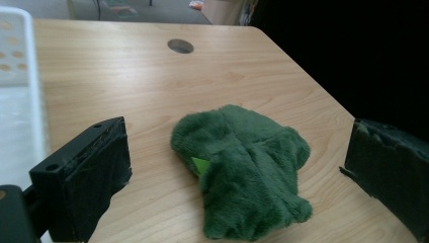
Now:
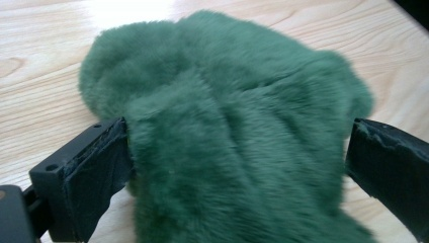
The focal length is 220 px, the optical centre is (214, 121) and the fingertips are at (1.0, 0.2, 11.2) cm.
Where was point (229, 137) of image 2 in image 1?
[251, 160]
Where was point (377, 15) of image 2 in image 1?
[320, 101]
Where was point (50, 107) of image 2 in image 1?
[148, 149]
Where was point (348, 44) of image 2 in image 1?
[303, 118]
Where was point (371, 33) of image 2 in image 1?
[316, 112]
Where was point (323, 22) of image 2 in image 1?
[288, 105]
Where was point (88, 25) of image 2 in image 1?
[159, 105]
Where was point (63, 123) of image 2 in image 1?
[155, 157]
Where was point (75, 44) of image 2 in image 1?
[154, 115]
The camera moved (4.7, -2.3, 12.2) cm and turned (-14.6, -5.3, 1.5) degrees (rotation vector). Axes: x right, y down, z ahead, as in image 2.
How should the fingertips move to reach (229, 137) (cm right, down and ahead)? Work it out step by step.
Same point in image 1: (251, 160)
Lens distortion: small
Corrected for the turn = (251, 160) rotated by (14.6, 5.3, -1.5) degrees = (272, 102)
Disparity in x = 272 - 229 = 43 px
Pixels from centre = 272 - 214 = 58 px
Depth = (focal length * move right - pixels from centre * move ahead) / disparity = (220 * 4.7 - 58 * 12.2) / 43 = (1034 - 707.6) / 43 = 326.4 / 43 = 7.6 cm
Right of the camera = (x - centre x) * depth / focal length = (229 - 214) * 7.6 / 220 = 0.5 cm
Down from the camera = (y - centre y) * depth / focal length = (137 - 121) * 7.6 / 220 = 0.6 cm
Offset = (right, down, depth) - fingertips = (0.5, 0.6, 7.6) - (1.0, 0.2, 11.2) = (-0.5, 0.4, -3.6) cm
Would the fingertips close on that exact spot? maybe
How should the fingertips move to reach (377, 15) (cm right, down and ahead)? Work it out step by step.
Same point in image 1: (320, 101)
Lens distortion: small, but there's too little parallax to triangulate reliably
Estimated depth: about 25.5 cm
Right of the camera: about 19.1 cm
Down from the camera: about -12.4 cm
Offset = (right, down, depth) - fingertips = (19.1, -12.4, 25.5) - (1.0, 0.2, 11.2) = (18.1, -12.6, 14.3) cm
Would the fingertips close on that exact spot? no
